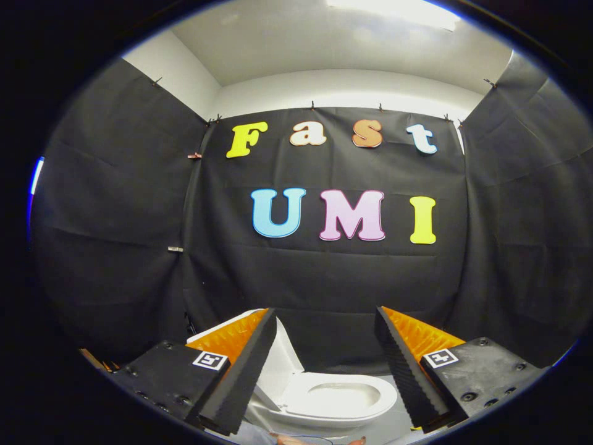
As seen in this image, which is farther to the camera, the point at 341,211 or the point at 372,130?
the point at 372,130

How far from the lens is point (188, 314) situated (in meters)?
1.127

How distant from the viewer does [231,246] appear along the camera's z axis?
116.6 centimetres

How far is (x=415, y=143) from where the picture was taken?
1316 mm

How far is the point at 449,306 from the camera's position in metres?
0.898

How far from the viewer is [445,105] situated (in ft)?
4.738

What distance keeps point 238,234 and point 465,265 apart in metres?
1.446

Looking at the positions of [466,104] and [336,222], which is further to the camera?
[466,104]

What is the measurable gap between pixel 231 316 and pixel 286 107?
2022mm

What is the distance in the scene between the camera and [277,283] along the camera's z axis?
1.079 meters

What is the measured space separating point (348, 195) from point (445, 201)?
2.190ft

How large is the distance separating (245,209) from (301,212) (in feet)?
1.162

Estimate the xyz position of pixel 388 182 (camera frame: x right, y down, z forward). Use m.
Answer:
(0.586, -0.308, 1.187)

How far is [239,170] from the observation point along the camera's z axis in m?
1.408

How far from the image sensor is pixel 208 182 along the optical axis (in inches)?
55.02

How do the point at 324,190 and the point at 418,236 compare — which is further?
the point at 324,190

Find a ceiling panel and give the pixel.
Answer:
[395,12]

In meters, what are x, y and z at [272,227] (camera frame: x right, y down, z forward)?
(-0.139, 0.034, 1.167)
